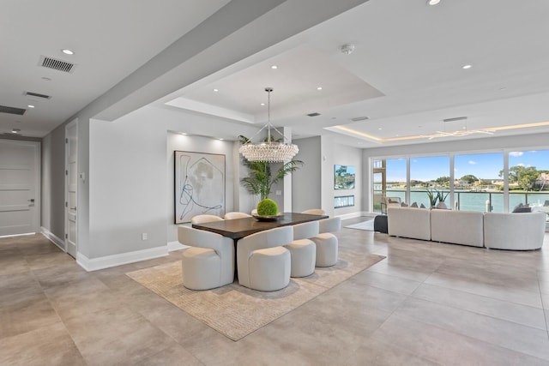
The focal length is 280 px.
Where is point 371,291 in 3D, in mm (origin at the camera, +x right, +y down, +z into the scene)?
(1223, 1358, 3502)

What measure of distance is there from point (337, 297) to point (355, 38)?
2825mm

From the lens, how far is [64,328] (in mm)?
2674

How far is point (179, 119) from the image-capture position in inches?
215

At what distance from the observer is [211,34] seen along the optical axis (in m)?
2.26

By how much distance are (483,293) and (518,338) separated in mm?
1067

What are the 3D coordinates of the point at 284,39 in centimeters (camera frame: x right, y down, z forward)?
(8, -111, 214)

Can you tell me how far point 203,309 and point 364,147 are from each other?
390 inches

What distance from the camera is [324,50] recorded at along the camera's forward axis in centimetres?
288

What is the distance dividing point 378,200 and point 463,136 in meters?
3.81

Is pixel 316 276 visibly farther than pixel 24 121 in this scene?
No

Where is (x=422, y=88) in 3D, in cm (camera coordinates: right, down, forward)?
(213, -136, 402)

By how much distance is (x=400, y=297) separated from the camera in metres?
3.29

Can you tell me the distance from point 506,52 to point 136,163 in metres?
5.38

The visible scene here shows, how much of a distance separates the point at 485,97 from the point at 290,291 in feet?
13.7

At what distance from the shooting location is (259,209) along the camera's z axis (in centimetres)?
456

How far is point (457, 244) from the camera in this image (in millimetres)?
6133

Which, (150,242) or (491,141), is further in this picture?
(491,141)

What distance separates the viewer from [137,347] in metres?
2.35

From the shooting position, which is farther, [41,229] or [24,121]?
[41,229]

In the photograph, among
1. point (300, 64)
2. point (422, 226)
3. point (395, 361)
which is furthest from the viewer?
point (422, 226)

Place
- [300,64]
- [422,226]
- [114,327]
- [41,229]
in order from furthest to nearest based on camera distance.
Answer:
[41,229] > [422,226] > [300,64] > [114,327]

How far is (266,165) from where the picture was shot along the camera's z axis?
6.66 meters
